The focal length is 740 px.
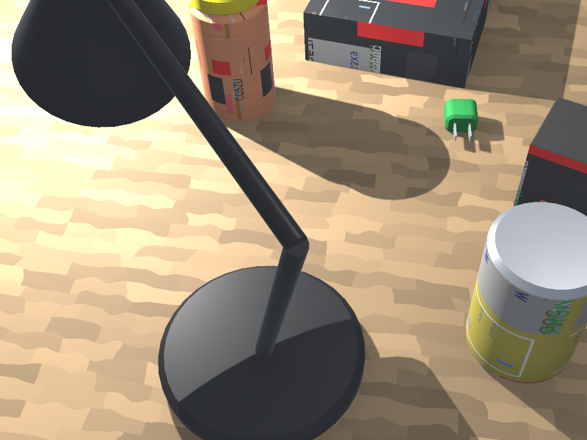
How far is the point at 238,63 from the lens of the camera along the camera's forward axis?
2.057ft

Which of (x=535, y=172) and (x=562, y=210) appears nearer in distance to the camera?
(x=562, y=210)

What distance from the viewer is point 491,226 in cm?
45.6

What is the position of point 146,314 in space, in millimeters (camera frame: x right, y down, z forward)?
(-111, 71, 555)

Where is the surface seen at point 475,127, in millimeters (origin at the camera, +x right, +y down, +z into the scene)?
(161, -82, 655)

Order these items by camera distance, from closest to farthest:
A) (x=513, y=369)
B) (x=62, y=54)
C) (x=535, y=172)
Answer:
1. (x=62, y=54)
2. (x=513, y=369)
3. (x=535, y=172)

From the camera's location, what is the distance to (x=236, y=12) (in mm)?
592

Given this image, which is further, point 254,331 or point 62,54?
point 254,331

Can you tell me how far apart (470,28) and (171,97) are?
30.9 cm

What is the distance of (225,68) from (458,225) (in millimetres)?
236

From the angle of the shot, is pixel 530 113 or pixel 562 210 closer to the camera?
pixel 562 210

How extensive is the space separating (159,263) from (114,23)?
8.34 inches

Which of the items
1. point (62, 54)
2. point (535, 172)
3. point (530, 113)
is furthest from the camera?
point (530, 113)

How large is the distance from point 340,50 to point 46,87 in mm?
329

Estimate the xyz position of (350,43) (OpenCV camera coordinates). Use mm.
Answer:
(54, -168, 706)

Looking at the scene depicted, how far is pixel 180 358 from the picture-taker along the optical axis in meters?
0.509

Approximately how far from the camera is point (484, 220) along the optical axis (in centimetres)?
59.7

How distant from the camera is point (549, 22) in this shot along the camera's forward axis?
760 mm

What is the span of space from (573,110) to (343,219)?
0.198 m

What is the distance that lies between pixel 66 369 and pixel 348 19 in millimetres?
395

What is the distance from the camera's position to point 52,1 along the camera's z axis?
430mm

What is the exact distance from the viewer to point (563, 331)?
0.449m

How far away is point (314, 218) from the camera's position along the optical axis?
607mm
